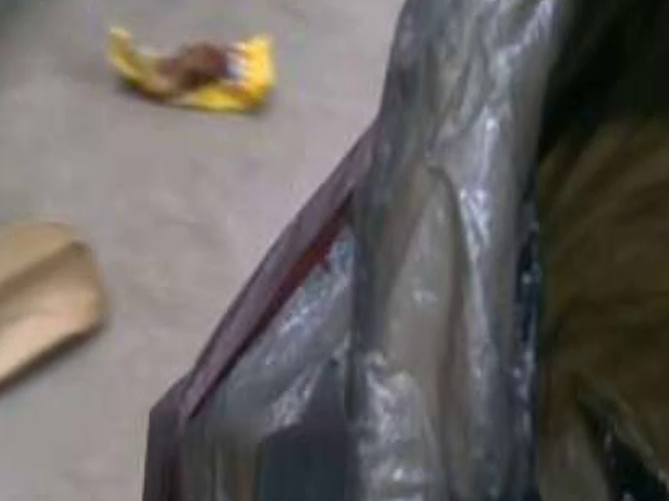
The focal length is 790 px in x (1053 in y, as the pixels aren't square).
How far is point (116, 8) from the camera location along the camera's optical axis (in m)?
1.047

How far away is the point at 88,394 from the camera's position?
610 mm

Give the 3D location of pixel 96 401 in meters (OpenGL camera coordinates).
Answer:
(-0.185, -0.088, -0.606)

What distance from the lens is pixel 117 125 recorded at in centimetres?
87.4

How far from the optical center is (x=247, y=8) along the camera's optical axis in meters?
1.102

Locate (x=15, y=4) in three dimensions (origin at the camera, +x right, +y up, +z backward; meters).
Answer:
(-0.397, 0.228, -1.006)

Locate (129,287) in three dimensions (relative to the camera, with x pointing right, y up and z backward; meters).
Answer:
(-0.182, -0.026, -0.699)

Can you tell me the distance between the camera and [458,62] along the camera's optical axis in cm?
13.1

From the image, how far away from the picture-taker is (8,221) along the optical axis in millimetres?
744

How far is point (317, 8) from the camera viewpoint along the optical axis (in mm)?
1129

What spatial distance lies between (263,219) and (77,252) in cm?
19.5

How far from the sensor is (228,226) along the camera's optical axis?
2.557ft

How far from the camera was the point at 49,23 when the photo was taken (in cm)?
100.1
